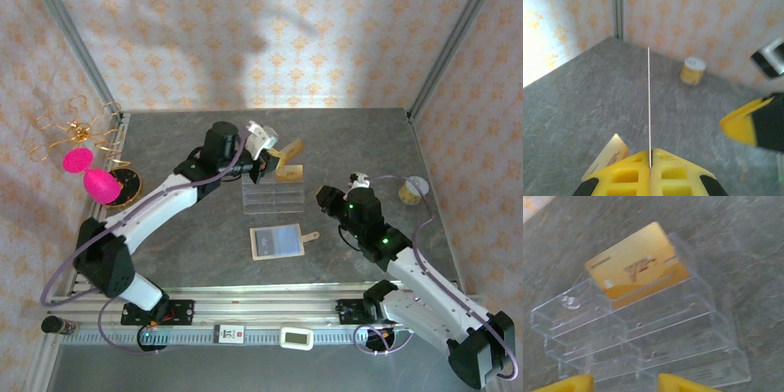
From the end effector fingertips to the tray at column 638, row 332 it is 207mm.
